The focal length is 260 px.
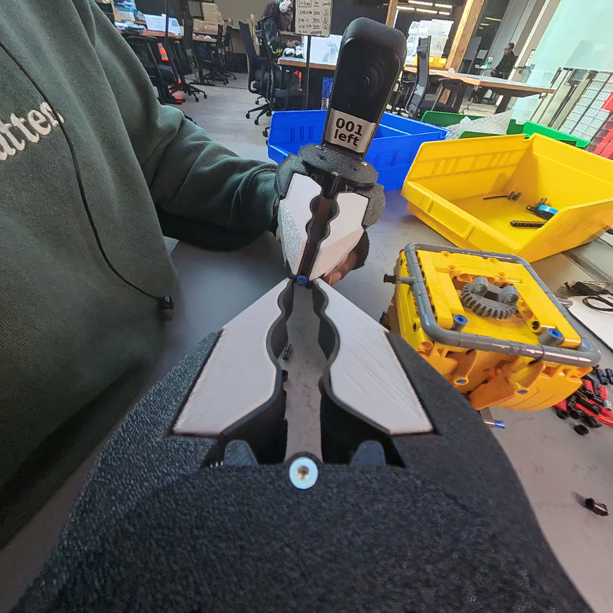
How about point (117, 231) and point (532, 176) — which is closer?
point (117, 231)

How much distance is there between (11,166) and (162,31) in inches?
188.36

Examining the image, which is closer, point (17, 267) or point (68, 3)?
point (17, 267)

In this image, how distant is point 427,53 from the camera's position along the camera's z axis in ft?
8.54

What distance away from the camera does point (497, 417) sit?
0.685 feet

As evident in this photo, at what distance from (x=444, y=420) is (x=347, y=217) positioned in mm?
152

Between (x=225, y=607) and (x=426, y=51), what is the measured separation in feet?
12.67

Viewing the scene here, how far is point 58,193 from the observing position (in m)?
0.16

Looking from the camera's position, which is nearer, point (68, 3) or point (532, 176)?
point (68, 3)

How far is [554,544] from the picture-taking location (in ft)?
0.51

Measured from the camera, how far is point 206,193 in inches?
12.68

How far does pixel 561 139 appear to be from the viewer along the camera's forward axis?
57.2cm

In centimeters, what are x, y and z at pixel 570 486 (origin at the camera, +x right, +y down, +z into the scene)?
(18.2, 12.4, 17.8)

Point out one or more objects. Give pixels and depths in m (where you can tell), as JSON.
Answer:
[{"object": "blue bin", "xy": [398, 139], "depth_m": 0.434}, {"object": "blue pin", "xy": [301, 280], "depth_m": 0.155}, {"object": "yellow bin", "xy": [471, 205]}]

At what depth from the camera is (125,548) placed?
0.04m

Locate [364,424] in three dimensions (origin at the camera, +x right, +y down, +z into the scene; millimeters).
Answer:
(15, 30, 66)

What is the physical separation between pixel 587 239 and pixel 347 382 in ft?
1.85

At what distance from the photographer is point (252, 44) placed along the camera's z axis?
9.919 feet
